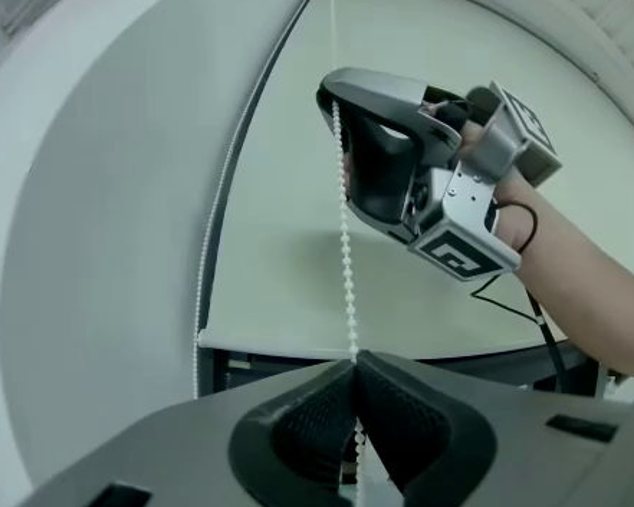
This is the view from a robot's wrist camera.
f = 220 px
Query: I'd like the distance from the camera to the point at (252, 223).
Result: 26.2 cm
Query: At what distance from the camera does the point at (367, 371) appear?
Result: 8.8 cm
Query: Report the depth value at the point at (155, 184).
Result: 19.0 cm
Query: distance from camera to the point at (266, 190)?
Result: 27.0 cm
Query: camera to the point at (485, 316) distance pls
Result: 21.7 cm
Query: Tell me how far into the scene the point at (260, 239) sits, measured from the camera.
Result: 25.7 cm
